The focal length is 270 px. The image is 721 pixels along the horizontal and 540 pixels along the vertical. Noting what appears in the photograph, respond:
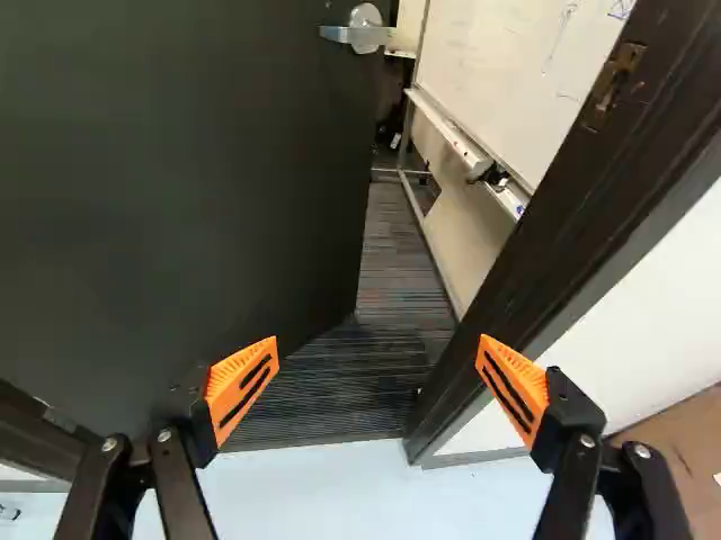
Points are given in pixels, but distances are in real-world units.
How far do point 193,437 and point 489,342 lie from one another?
0.161m

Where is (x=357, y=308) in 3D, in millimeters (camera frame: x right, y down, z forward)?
(-56, 134, 1302)

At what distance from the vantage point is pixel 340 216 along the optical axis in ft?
2.782

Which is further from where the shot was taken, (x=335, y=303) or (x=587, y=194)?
(x=335, y=303)

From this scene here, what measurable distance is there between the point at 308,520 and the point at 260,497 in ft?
0.471

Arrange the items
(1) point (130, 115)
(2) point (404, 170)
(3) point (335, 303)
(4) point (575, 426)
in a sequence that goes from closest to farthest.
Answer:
1. (4) point (575, 426)
2. (1) point (130, 115)
3. (3) point (335, 303)
4. (2) point (404, 170)

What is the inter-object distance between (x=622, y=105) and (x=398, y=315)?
3.687ft

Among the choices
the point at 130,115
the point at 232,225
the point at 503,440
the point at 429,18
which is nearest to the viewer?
the point at 130,115

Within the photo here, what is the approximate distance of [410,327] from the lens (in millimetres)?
1259

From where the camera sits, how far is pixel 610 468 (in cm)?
9.8

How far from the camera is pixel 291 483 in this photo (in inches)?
30.22

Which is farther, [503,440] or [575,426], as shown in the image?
[503,440]

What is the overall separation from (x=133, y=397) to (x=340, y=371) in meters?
0.627

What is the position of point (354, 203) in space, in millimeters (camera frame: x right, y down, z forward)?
(-47, -248, 855)

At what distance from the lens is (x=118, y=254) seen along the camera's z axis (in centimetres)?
49.0

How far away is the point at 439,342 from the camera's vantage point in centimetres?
121.8

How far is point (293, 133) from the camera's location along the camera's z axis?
1.936 feet

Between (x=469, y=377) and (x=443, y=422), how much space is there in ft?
0.606

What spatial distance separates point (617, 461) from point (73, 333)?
0.771 m

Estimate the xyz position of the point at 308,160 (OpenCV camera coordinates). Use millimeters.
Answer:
(-148, -294, 654)

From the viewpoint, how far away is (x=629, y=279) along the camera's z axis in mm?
302

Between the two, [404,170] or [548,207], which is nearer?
[548,207]

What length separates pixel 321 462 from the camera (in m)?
0.812
